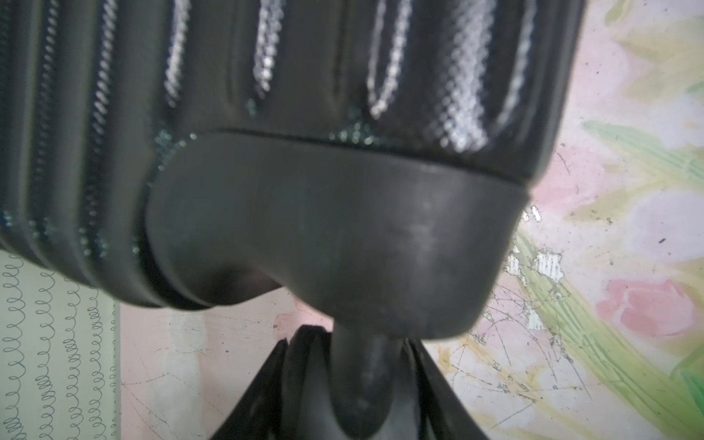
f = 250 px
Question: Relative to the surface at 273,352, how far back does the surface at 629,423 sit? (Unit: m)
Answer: 0.142

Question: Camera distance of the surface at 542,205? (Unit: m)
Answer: 0.239

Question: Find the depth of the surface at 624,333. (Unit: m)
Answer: 0.225

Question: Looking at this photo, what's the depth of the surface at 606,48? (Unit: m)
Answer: 0.221

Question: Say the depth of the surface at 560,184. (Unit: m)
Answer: 0.234

